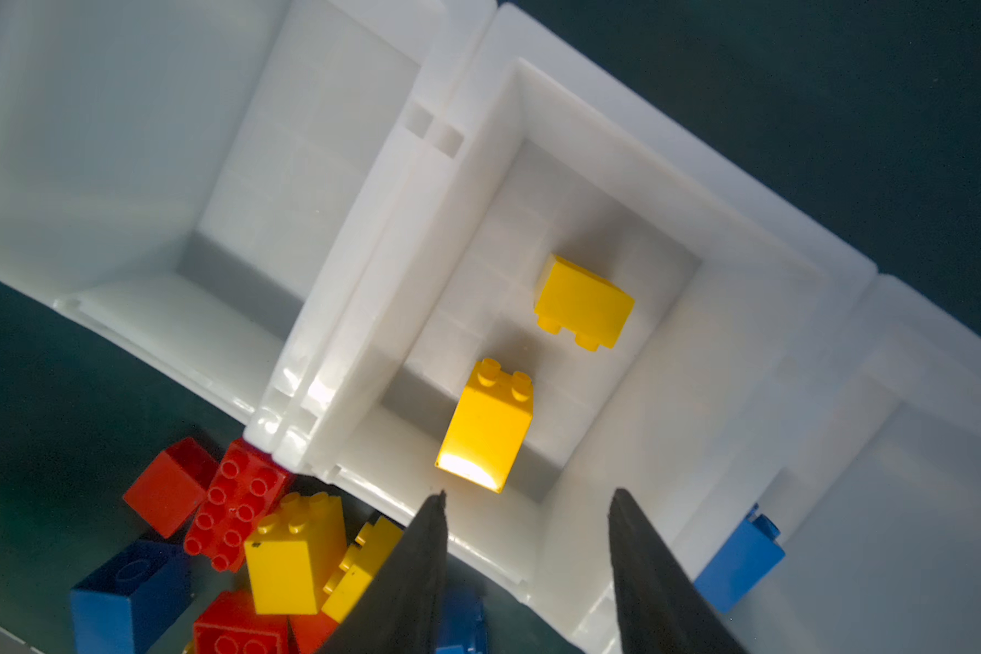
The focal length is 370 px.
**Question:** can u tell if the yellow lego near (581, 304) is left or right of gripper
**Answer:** right

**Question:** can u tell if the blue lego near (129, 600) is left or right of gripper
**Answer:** left

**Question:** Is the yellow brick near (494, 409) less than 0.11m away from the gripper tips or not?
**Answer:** Yep.

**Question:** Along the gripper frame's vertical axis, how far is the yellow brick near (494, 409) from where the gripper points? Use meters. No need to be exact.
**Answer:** 0.02 down

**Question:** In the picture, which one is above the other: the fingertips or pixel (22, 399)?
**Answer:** Pixel (22, 399).

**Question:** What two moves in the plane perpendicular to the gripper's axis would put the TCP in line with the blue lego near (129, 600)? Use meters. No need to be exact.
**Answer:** 0.20 left / 0.12 down

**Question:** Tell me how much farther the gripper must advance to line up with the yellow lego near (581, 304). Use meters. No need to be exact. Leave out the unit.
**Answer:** 0.06

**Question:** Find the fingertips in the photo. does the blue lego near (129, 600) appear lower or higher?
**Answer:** Lower.

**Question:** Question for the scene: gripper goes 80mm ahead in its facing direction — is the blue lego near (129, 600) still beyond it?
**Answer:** Nope.

